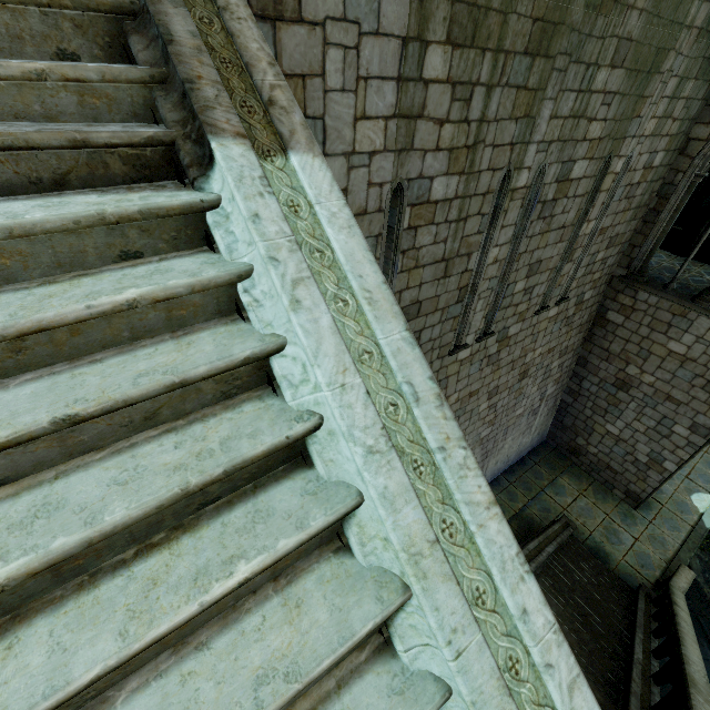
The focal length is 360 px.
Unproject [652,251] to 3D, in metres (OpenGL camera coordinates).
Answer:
(8.44, 2.94, -10.06)

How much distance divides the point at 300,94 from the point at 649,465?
48.6ft

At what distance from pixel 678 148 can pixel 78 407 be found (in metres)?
12.7

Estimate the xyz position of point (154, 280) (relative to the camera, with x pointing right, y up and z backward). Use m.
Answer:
(-0.84, 0.32, -1.50)

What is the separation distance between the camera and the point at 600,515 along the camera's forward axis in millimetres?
12547

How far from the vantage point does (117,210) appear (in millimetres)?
1486

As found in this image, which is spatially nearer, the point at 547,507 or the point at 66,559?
the point at 66,559

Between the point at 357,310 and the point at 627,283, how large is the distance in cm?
1227

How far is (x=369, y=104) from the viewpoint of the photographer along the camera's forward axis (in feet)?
12.1

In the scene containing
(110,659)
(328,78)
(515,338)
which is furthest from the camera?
(515,338)

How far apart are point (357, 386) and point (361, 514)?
1.78 feet

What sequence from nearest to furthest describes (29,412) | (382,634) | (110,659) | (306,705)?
(110,659) → (29,412) → (306,705) → (382,634)

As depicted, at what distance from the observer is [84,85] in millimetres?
1652

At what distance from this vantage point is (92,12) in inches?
69.3

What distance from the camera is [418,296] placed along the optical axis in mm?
5969

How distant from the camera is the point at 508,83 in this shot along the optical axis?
458cm

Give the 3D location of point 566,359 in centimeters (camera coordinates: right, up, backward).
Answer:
(719, -17, -1208)

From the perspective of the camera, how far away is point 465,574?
149cm

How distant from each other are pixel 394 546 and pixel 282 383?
0.81m

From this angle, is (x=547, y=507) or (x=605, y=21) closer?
(x=605, y=21)

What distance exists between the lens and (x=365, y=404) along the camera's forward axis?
151cm

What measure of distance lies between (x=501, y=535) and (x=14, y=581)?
175 cm
